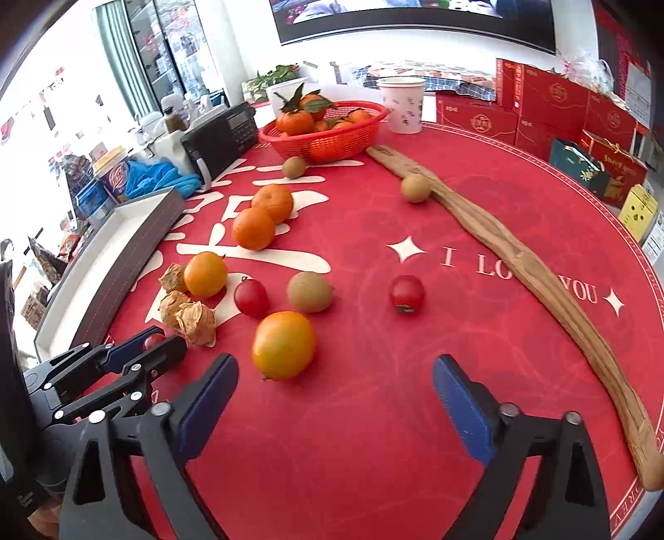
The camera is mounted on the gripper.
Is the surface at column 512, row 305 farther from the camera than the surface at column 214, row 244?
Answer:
No
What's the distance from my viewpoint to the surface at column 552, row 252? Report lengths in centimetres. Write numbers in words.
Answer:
Fifteen centimetres
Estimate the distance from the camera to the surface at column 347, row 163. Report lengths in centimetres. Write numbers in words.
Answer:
Twenty-eight centimetres
